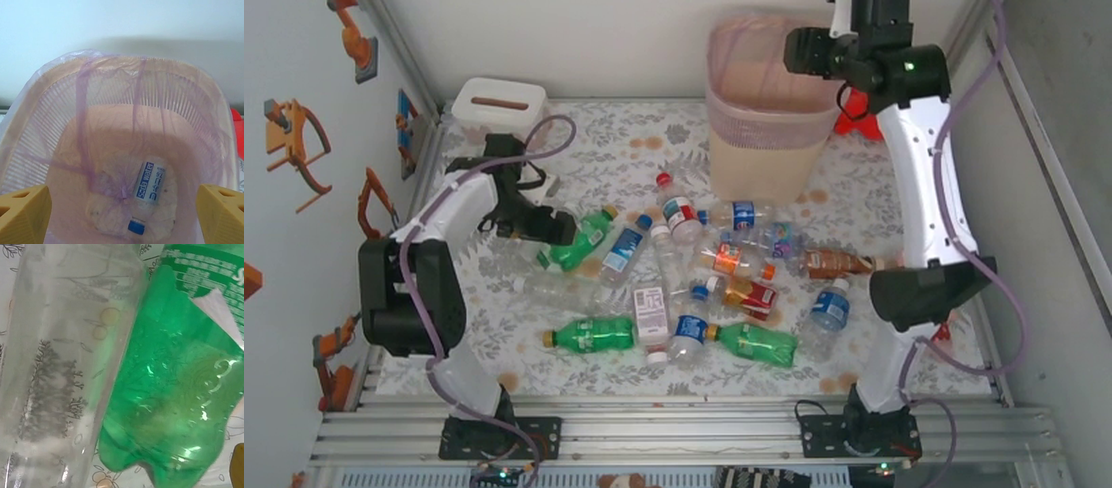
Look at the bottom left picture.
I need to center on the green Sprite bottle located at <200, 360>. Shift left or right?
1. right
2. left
1.
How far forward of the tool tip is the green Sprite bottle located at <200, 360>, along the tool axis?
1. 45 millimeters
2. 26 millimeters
2.
